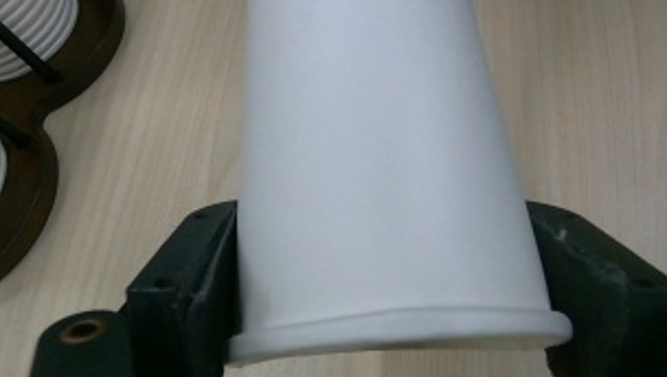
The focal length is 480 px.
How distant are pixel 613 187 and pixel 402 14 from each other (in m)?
0.152

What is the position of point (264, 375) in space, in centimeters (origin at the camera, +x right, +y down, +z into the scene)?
(-2.6, 7.1, 17.9)

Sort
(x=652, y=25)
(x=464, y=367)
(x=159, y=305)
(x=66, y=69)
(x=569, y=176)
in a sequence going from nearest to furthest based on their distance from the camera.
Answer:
(x=159, y=305)
(x=464, y=367)
(x=569, y=176)
(x=652, y=25)
(x=66, y=69)

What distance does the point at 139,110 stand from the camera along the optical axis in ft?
0.802

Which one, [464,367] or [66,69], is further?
[66,69]

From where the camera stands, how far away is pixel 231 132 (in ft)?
0.752

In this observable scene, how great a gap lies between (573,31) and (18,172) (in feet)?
0.882

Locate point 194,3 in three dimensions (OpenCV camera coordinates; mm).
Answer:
(-78, -104, 270)

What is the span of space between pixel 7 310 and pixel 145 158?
89 mm

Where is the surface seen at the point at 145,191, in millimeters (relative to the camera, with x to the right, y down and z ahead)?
(-87, 2, 223)

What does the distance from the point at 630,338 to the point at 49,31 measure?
0.282 m

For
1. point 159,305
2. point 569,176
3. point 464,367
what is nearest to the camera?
point 159,305

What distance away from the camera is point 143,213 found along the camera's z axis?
0.717ft

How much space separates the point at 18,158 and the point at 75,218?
0.041 m

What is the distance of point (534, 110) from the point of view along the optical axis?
0.207 m

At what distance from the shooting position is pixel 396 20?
0.074 metres

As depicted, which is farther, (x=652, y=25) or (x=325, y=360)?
(x=652, y=25)

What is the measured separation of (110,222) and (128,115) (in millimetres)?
59

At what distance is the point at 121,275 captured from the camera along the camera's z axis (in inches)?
8.17

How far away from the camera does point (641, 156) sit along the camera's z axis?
0.190 m

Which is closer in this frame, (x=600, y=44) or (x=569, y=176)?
(x=569, y=176)

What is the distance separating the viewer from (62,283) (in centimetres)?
21.1

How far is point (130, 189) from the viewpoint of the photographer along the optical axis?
0.225 m
